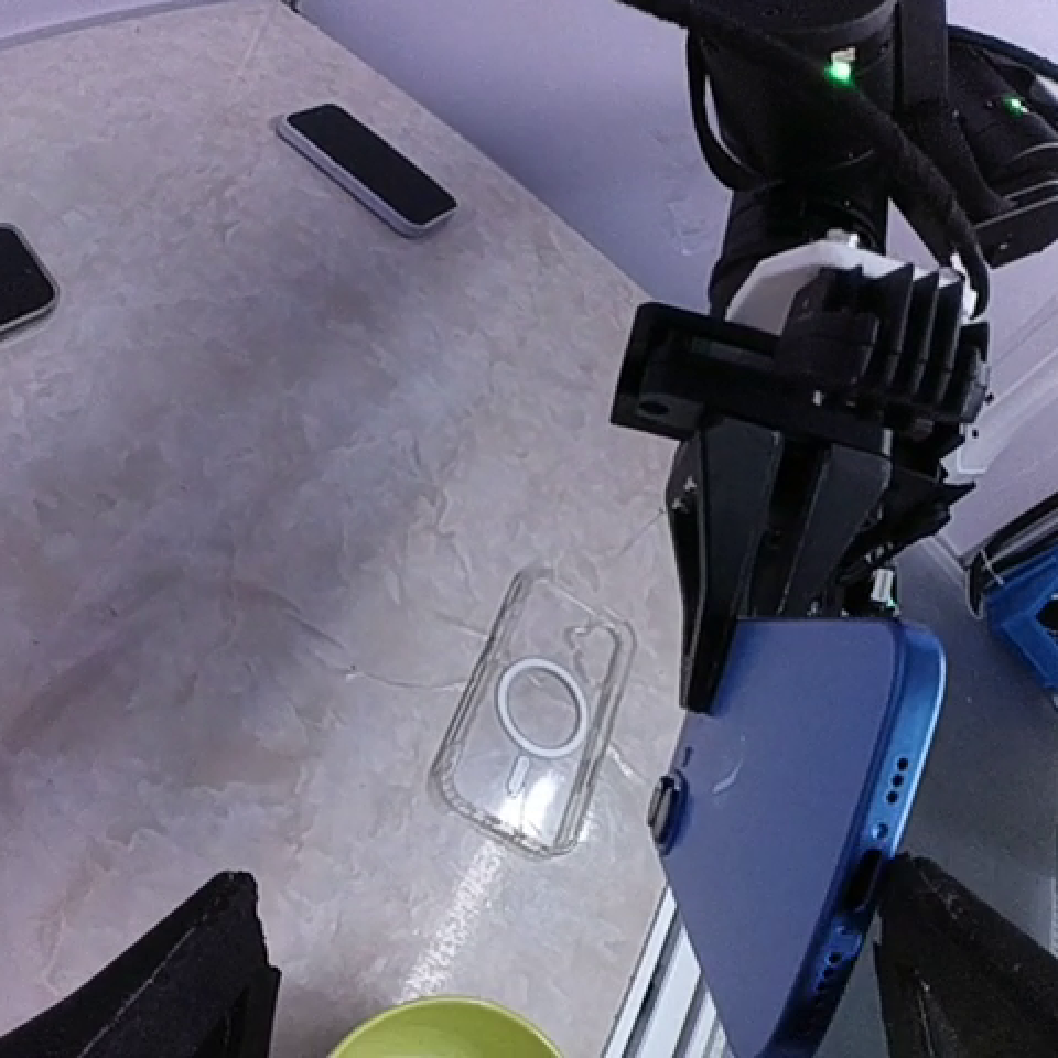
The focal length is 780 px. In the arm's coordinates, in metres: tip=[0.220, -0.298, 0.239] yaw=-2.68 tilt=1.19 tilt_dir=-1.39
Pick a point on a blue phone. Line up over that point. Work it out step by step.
Blue phone: pixel (803, 818)
Going straight down, the gripper lands at: (238, 974)
Error right in the image ≈ 0.036 m
Error up in the image ≈ 0.014 m
Image right, in the arm's axes = (cos(yaw), sin(yaw)) = (cos(-2.68), sin(-2.68)) = (-0.895, -0.445)
Image up, in the arm's axes = (-sin(yaw), cos(yaw)) = (0.445, -0.895)
Move = error right × image right + error up × image up = 0.036 × (-0.895, -0.445) + 0.014 × (0.445, -0.895) = (-0.026, -0.029) m
New position = tip + move = (0.220, -0.298) + (-0.026, -0.029) = (0.194, -0.327) m
Length of the move = √((-0.026)² + (-0.029)²) = 0.039 m
Lined up before the move (within 0.02 m)? 0.039 ≥ 0.02, so no
